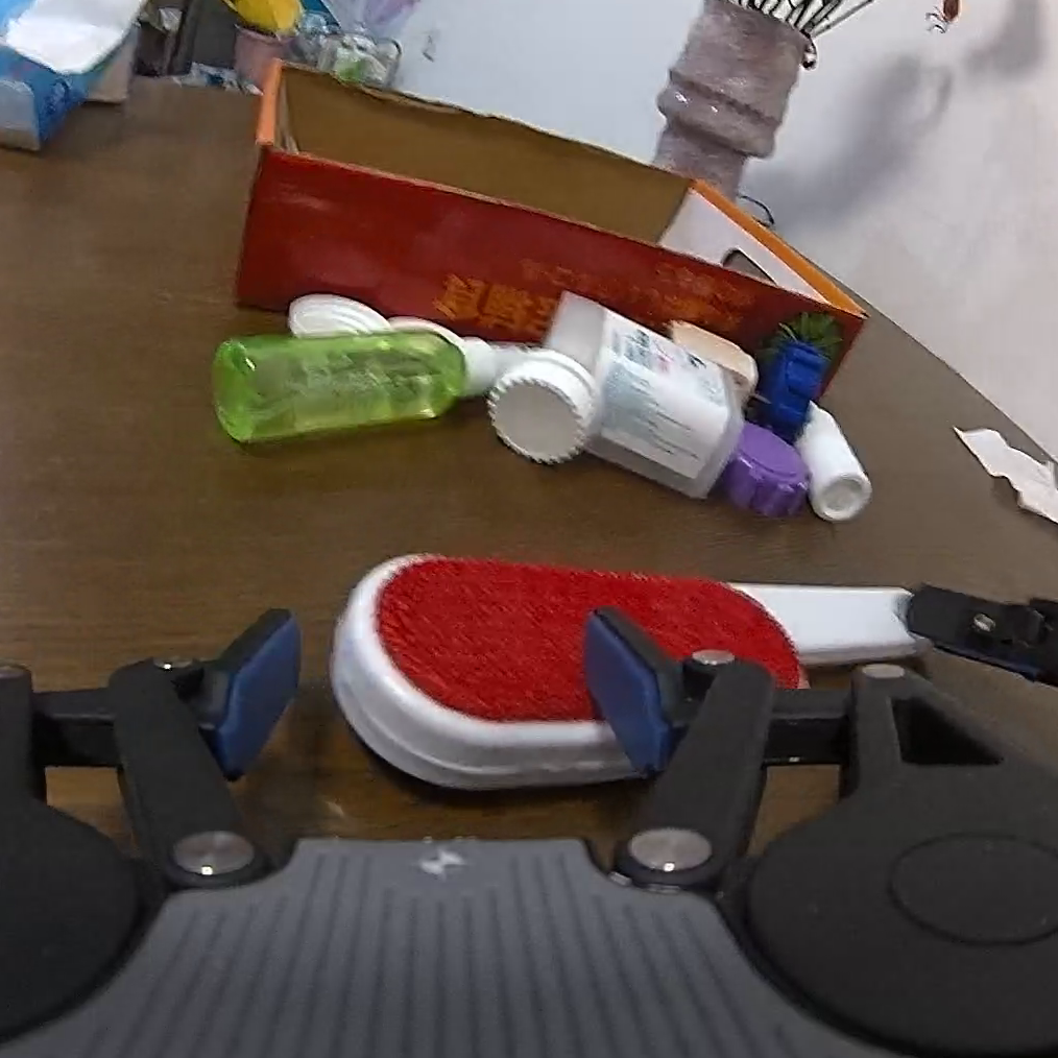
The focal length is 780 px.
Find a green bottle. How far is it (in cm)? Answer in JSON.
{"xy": [271, 384], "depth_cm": 23.5}
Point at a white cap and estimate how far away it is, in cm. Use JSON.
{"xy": [544, 403], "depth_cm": 27.6}
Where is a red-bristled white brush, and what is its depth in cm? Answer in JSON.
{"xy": [457, 723], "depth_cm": 12.7}
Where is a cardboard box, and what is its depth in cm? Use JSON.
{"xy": [405, 206], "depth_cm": 30.4}
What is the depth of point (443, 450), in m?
0.282
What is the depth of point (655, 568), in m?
0.261
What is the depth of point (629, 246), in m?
0.334
